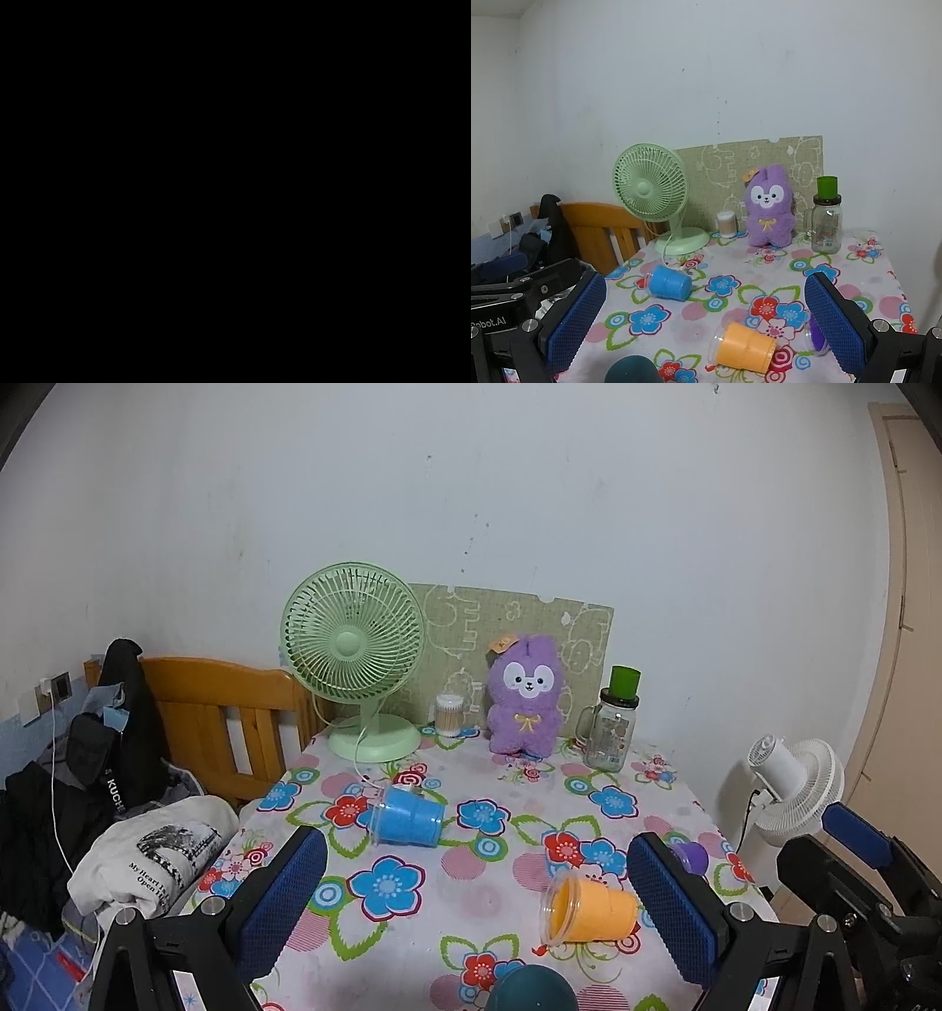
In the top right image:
(1) how far is pixel x=868, y=228 from the orange cup seen at x=746, y=346 in real life
Measure in metres.
Solution: 0.570 m
(2) Which one is closer to the lens, the orange cup seen at x=746, y=346 or pixel x=868, y=228, in this image?
Solution: the orange cup seen at x=746, y=346
(3) distance from camera to pixel x=679, y=366? Measure in metres.
Solution: 0.289 m
(4) What distance is pixel x=505, y=199 from the camera at? Measure in metres.
Solution: 1.060 m
(5) Estimate depth: the blue cup seen at x=669, y=282. Measure in metres.
Solution: 0.448 m
